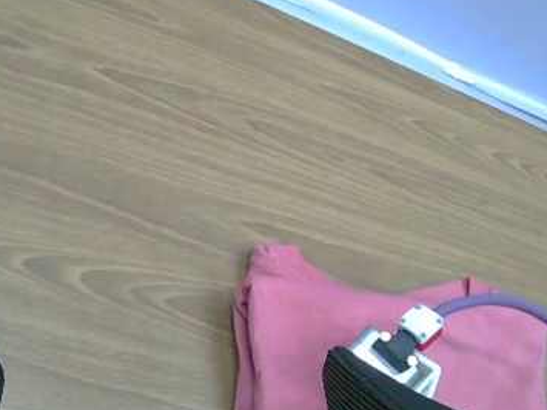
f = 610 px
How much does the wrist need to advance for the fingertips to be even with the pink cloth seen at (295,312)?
15.3 centimetres
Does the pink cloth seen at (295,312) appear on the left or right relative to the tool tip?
Right
